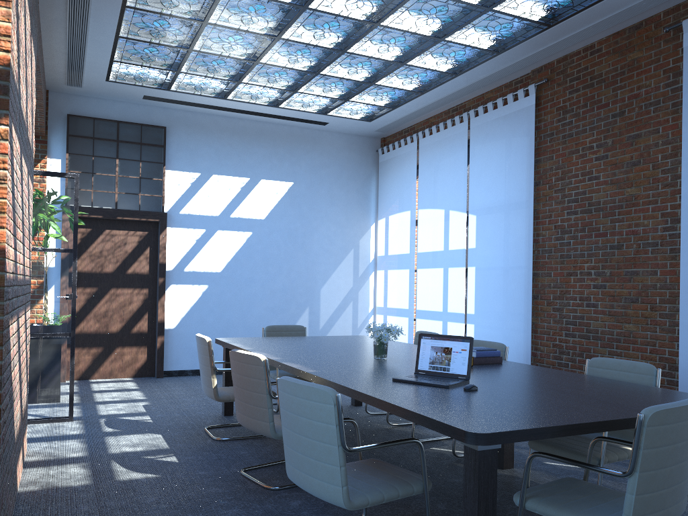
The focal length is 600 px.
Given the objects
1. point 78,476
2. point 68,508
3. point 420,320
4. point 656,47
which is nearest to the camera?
point 68,508

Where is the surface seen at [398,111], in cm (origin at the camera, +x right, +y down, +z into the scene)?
(81, -252, 878)

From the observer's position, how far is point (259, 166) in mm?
9473

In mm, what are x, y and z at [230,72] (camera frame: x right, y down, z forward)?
(-1404, -2590, 7383)

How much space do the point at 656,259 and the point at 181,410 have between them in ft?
16.6

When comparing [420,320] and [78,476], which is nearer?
[78,476]

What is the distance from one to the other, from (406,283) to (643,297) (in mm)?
4182

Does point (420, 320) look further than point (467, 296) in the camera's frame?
Yes

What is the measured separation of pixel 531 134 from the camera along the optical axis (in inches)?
273

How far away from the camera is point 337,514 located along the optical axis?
3612mm

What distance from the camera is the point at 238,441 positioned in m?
5.26

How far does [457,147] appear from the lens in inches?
324

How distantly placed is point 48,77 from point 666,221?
291 inches

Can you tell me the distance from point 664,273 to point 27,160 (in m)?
5.32

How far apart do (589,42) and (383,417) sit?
14.8 feet

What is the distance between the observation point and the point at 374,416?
642 cm

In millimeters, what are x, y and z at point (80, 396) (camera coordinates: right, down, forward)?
(-3204, 1389, 7232)

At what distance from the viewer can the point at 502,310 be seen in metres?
7.31

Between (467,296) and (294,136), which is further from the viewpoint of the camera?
(294,136)

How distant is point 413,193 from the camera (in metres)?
9.24

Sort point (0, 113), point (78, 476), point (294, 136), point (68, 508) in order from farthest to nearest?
point (294, 136) > point (78, 476) > point (68, 508) > point (0, 113)

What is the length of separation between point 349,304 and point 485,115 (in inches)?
154

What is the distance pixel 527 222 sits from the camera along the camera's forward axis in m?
6.95
